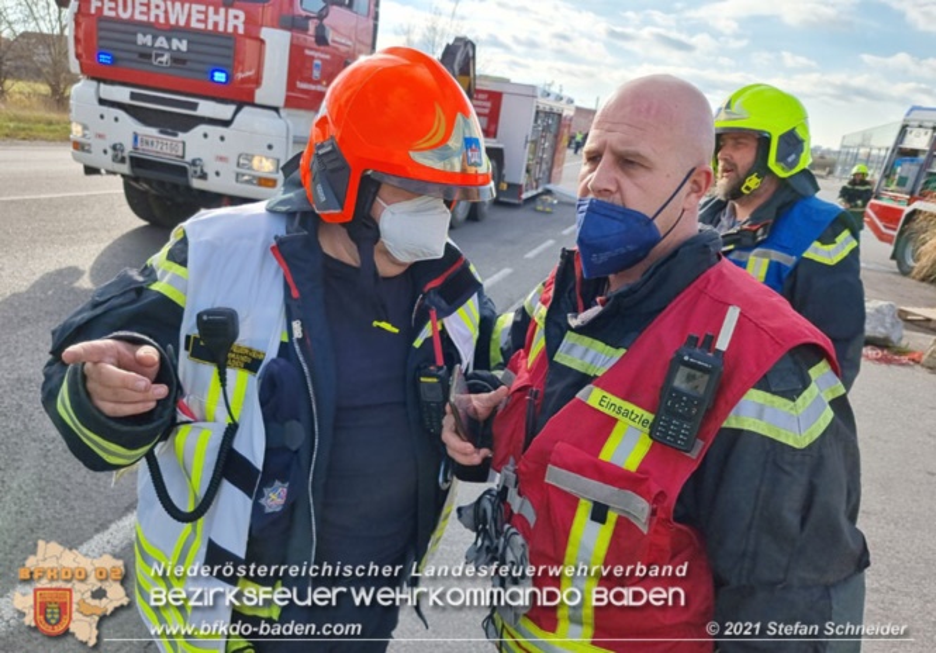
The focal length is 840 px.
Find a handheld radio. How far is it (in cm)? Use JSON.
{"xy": [691, 387], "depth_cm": 103.5}
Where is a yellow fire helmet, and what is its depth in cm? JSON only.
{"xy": [769, 125], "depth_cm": 194.0}
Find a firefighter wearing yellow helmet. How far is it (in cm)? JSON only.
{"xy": [787, 216], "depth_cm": 193.6}
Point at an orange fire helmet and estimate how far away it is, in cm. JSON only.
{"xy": [394, 135], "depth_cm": 123.9}
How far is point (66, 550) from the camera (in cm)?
176.0
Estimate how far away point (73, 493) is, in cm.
194.2
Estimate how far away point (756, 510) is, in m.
1.032
